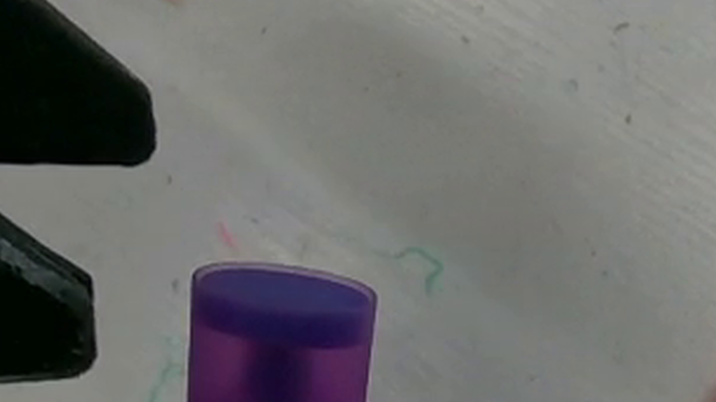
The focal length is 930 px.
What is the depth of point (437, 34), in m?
0.258
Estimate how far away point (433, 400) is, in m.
0.268
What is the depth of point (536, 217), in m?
0.253
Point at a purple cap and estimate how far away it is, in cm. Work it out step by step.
Pixel: (280, 344)
Edges: (188, 381), (364, 396)
Span in the image = √((364 - 188)² + (396 - 381)²) = 177 px
True span ≈ 2.4 cm
Depth = focal length × true span / span in the image = 930 × 2.4 / 177 = 12.6 cm
